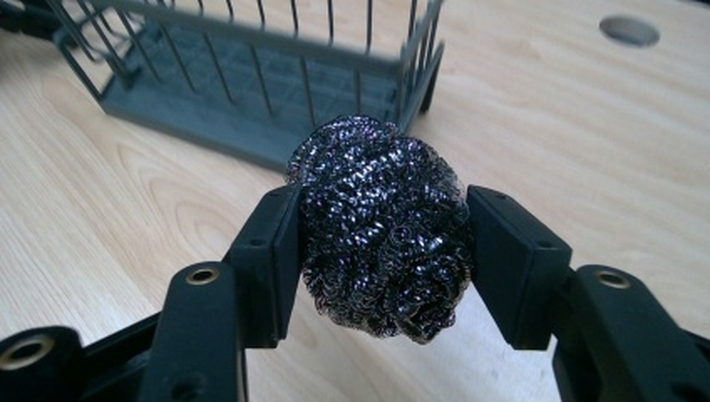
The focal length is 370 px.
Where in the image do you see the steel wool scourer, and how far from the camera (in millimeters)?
[380,226], 89 millimeters

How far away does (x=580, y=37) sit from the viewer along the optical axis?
323 millimetres

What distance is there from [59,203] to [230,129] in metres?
0.12

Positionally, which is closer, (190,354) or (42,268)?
(190,354)

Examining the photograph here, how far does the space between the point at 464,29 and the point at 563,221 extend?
0.680 feet

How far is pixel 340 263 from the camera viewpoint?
0.09 metres

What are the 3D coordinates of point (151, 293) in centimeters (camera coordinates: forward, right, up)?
(19.7, -11.1, -5.1)

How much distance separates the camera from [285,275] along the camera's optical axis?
8.1 cm

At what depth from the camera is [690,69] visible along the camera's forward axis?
11.59 inches

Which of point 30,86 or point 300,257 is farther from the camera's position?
point 30,86

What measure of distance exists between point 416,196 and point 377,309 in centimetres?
2.9

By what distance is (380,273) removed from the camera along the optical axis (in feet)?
0.28

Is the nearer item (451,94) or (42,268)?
(42,268)

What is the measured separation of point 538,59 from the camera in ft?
1.00

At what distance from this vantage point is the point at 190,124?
25.0 centimetres

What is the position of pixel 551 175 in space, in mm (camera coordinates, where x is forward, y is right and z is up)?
(237, 129, 17)

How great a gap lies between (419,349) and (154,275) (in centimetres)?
14.9

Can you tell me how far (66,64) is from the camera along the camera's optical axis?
0.31 metres
